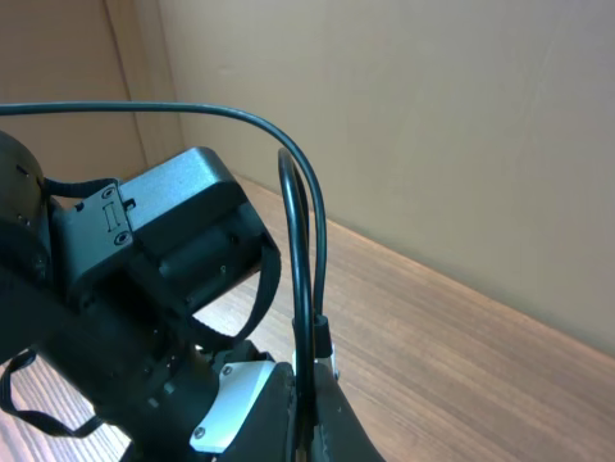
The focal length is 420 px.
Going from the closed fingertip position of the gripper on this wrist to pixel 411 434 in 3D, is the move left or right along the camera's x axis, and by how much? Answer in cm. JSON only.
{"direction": "right", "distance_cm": 13.4}

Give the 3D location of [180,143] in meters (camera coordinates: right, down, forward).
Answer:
(-0.321, -0.221, 1.040)

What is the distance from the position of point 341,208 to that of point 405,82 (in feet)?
0.965

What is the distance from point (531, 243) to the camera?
0.617 m

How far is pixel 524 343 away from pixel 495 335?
0.043 metres

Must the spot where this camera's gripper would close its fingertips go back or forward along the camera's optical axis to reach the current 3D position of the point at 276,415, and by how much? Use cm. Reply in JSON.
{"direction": "back", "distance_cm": 2.7}

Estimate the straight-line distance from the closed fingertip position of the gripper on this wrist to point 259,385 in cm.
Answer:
15.4

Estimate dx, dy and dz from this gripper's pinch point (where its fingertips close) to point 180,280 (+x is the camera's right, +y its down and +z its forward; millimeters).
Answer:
(-58, -12, 98)

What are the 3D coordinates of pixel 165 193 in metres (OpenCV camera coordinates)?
(-0.064, -0.017, 0.188)

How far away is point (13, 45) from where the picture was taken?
0.679 metres

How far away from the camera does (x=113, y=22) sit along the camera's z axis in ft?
2.607

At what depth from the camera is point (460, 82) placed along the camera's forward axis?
55.6cm

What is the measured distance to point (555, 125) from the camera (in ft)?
1.677

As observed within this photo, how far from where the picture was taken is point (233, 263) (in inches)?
7.99

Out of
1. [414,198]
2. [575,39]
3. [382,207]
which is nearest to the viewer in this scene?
[575,39]

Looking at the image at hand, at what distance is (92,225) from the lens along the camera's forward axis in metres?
0.187

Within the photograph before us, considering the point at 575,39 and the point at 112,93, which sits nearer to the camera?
the point at 575,39

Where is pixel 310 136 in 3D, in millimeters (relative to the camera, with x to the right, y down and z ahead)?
(6, -176, 779)

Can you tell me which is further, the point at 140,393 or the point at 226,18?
the point at 226,18

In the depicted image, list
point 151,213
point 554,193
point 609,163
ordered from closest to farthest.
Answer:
1. point 151,213
2. point 609,163
3. point 554,193

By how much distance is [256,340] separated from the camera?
63.0 centimetres

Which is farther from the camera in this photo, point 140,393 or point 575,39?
point 575,39

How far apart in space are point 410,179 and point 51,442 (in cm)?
62.8

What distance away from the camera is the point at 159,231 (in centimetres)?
18.3

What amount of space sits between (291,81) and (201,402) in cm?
62.7

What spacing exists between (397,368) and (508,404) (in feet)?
0.492

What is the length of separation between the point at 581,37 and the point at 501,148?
0.157m
